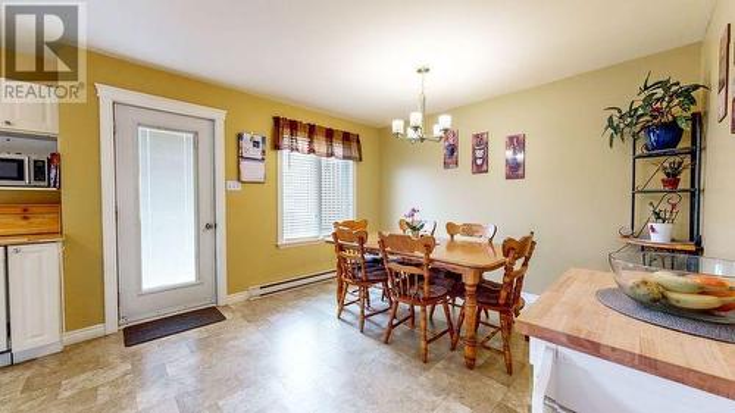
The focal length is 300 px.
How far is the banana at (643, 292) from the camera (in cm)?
89.7
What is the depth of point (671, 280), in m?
0.853
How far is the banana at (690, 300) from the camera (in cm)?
81.4
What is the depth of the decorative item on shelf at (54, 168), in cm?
243.4
